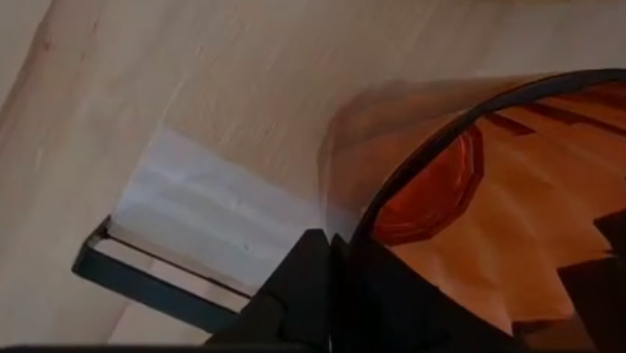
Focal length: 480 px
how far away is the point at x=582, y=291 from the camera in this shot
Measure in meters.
The depth of the point at x=582, y=291 is 0.130 meters.
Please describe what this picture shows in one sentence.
A black gripper is at the dark rim of a translucent orange cup above a pale wooden surface, with a dark-edged, whitish translucent object lying to the left.
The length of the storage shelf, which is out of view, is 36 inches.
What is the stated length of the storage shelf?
The stated length of the storage shelf is 36 inches.
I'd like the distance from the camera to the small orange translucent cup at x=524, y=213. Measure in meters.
The estimated depth of the small orange translucent cup at x=524, y=213 from the camera is 0.140 meters.
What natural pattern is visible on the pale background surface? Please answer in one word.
Woodgrain
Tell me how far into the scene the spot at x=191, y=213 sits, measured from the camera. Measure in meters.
The z-distance from the camera to the spot at x=191, y=213 is 0.189 meters.
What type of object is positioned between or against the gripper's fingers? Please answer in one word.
Cup
